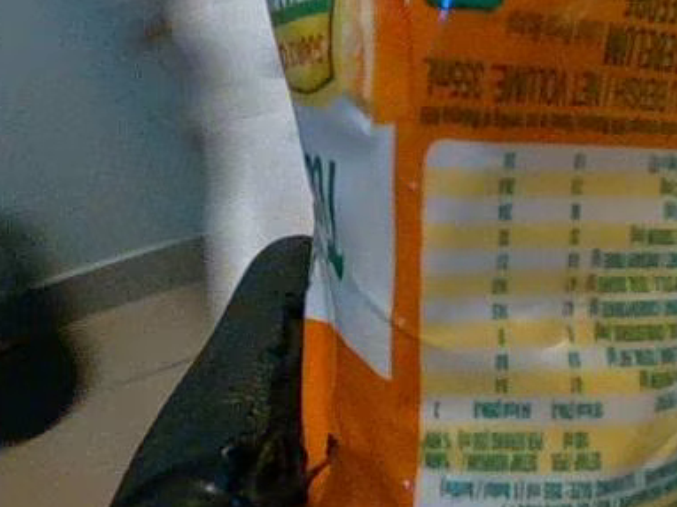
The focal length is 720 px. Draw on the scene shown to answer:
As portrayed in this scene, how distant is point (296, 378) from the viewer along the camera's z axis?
0.07 m

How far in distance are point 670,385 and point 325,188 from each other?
0.111 ft

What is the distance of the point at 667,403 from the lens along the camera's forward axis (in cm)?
5.8

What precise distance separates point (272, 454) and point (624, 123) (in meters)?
0.04

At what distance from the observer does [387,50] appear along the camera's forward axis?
0.187 feet

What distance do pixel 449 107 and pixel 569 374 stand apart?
23 millimetres

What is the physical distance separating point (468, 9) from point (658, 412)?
3.6cm

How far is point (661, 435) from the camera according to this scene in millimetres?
58

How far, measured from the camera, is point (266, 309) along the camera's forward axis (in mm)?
75

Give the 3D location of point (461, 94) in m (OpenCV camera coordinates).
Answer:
(0.010, -0.012, 0.055)

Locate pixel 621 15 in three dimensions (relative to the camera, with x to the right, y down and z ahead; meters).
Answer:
(0.022, -0.019, 0.054)

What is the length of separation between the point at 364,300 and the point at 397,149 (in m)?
0.01

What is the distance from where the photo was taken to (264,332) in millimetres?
72

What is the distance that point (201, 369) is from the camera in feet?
0.23

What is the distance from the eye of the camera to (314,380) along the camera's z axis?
0.217 feet

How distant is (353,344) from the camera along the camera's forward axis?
61 mm

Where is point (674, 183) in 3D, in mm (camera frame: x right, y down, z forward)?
(28, -6, 57)

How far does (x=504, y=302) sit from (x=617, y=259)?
10mm
